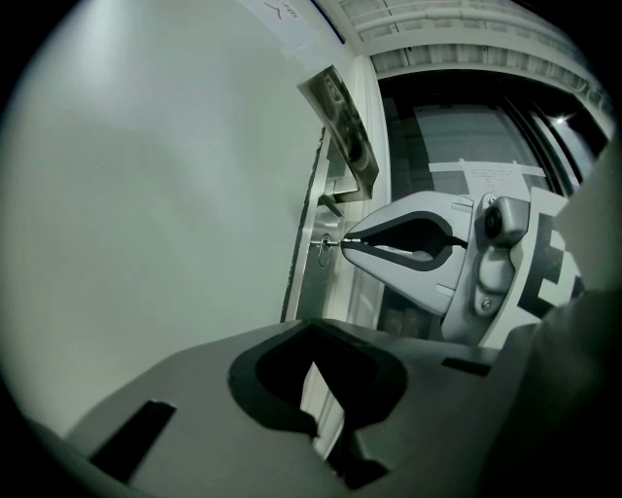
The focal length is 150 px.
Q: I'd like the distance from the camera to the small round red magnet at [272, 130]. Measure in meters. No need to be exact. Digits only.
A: not in view
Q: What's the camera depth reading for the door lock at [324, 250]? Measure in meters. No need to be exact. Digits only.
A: 0.16
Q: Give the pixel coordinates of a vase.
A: not in frame
